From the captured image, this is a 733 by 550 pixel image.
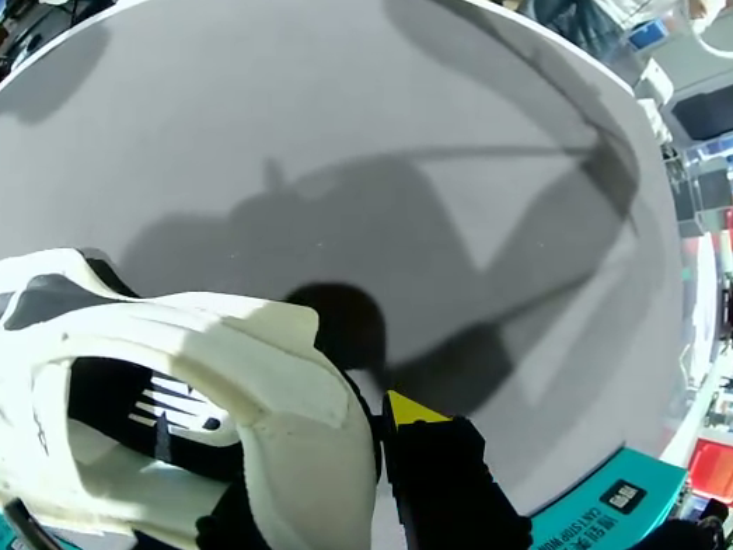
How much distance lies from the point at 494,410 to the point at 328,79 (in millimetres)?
285

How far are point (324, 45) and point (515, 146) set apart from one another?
0.18 metres

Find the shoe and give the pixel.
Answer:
(147, 372)

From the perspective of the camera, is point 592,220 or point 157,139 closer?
point 157,139

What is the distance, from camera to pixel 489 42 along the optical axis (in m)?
0.23

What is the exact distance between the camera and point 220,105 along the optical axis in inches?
6.54

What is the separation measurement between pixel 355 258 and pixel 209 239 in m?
0.09

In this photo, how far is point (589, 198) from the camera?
0.25 m

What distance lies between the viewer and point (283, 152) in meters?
0.18

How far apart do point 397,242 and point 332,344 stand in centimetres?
7.6

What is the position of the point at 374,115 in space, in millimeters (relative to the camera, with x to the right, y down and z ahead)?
(5, -114, 192)

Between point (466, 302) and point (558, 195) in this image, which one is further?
point (558, 195)

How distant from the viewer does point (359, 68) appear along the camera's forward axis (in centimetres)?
19.2

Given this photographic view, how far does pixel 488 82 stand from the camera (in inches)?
8.73

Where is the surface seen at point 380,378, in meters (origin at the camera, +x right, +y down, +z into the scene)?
(0.009, 0.066, 0.183)

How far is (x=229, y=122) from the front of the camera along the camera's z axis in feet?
0.55

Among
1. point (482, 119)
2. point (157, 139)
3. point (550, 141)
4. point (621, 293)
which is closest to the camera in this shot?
point (157, 139)

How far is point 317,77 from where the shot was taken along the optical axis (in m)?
0.18
